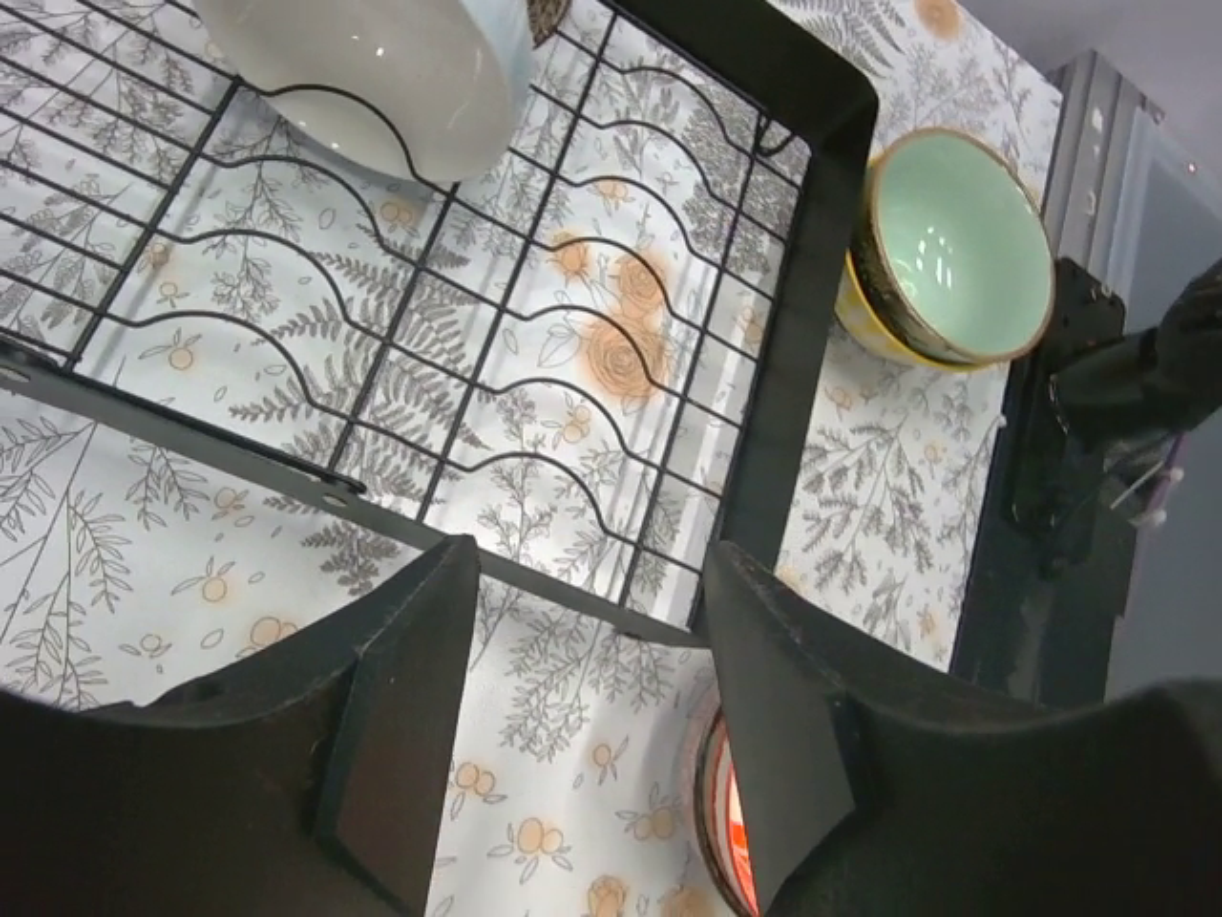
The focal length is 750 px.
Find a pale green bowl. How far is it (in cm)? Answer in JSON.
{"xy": [957, 228], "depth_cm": 39.7}
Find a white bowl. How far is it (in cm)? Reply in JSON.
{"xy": [440, 65], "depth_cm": 24.7}
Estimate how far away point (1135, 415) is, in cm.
42.4
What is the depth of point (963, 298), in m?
0.392
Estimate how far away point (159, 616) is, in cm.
26.4
